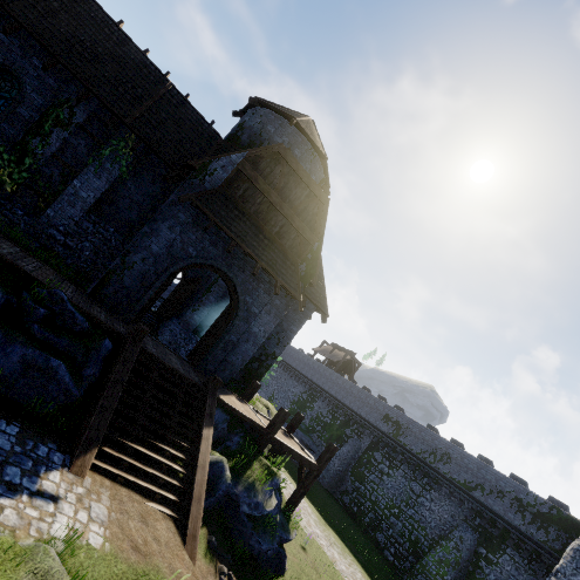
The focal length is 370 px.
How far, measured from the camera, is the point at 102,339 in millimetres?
9785

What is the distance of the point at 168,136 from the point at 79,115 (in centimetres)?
326

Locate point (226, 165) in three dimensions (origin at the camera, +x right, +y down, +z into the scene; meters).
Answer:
(-2.36, -4.56, 14.29)

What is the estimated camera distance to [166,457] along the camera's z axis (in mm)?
9398

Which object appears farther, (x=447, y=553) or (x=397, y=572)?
(x=397, y=572)

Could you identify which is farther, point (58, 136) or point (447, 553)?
point (447, 553)

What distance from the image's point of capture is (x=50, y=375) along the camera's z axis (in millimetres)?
8332

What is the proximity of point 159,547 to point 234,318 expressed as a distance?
29.1 ft

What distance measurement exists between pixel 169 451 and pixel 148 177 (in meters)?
11.3

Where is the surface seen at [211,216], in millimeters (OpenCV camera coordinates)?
(-2790, -2573, 13509)

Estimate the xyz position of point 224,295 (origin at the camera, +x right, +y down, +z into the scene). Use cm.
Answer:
(-416, 43, 2370)

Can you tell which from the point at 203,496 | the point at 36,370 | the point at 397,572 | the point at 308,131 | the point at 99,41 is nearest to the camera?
the point at 36,370

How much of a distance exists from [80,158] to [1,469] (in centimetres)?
1242

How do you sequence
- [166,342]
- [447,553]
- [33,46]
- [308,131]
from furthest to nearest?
[447,553] → [166,342] → [308,131] → [33,46]

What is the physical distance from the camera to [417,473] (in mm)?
30694

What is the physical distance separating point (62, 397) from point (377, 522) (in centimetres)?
3059

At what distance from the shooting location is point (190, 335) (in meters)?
22.7

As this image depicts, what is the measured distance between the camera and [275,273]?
49.2 ft

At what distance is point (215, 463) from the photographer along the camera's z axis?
10518 millimetres

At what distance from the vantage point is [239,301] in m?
15.0

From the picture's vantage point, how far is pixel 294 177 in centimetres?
1562

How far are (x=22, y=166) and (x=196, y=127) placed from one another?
7.19 meters

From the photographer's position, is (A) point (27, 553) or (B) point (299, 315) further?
(B) point (299, 315)
